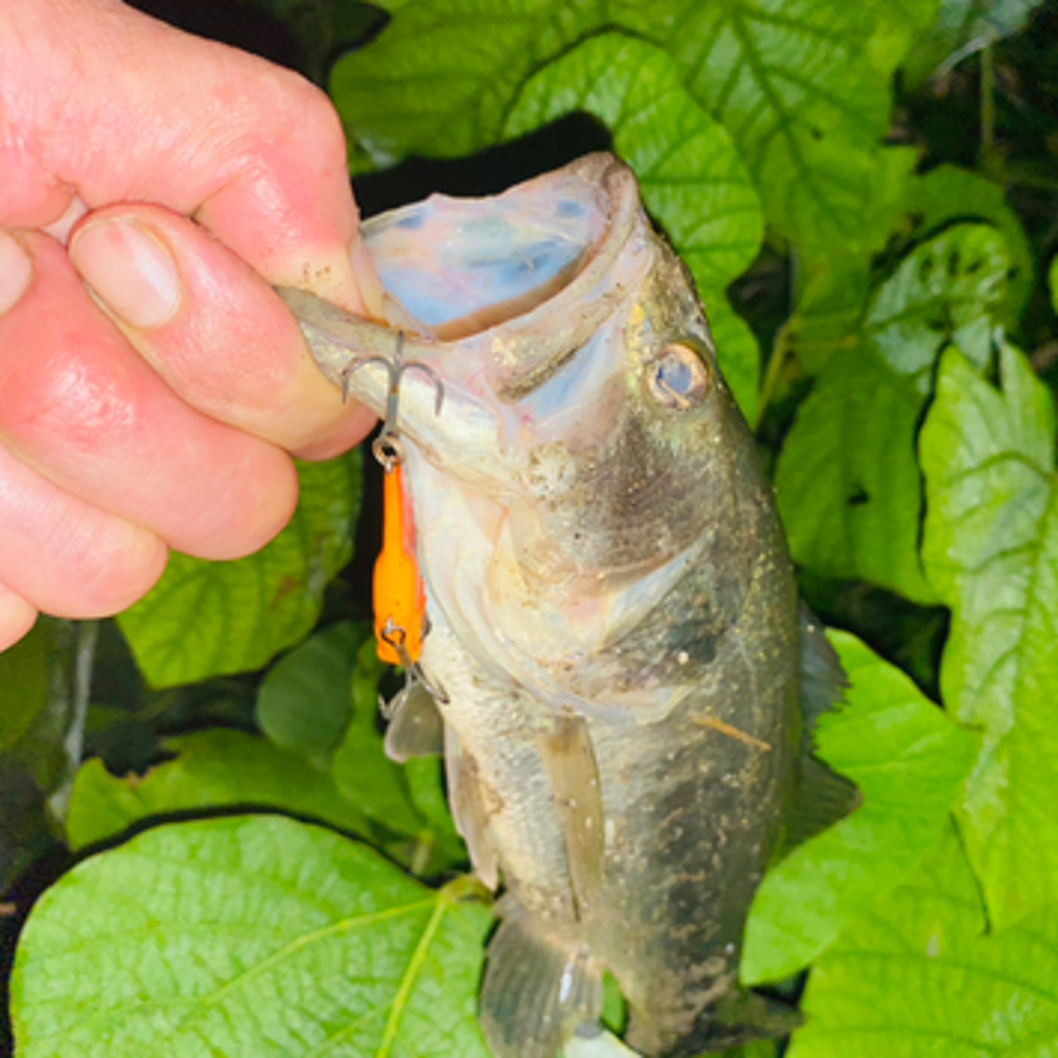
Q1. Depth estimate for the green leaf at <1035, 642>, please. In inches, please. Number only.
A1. 9

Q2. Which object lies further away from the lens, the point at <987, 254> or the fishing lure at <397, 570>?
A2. point at <987, 254>

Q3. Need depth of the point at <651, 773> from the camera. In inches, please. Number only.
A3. 8

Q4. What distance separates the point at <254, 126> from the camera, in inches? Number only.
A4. 6

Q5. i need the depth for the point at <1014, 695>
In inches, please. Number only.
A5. 9

